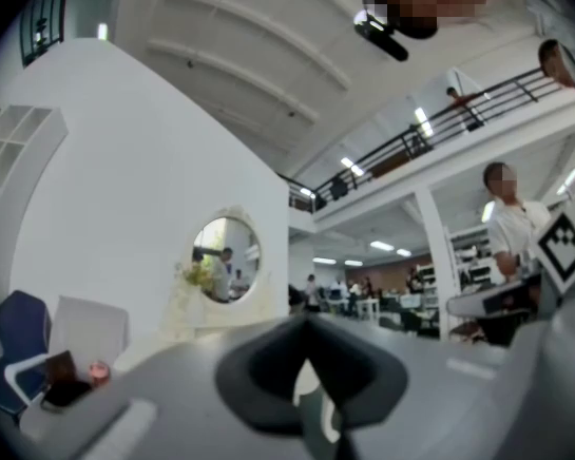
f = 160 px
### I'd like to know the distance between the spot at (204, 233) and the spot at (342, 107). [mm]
4974 millimeters

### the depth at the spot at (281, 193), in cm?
143.6 centimeters

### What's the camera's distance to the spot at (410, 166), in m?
1.968 meters

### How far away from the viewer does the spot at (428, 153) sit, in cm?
172.7 centimeters

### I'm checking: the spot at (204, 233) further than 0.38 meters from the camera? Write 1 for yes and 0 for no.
1

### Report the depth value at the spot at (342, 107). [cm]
375.8 centimeters

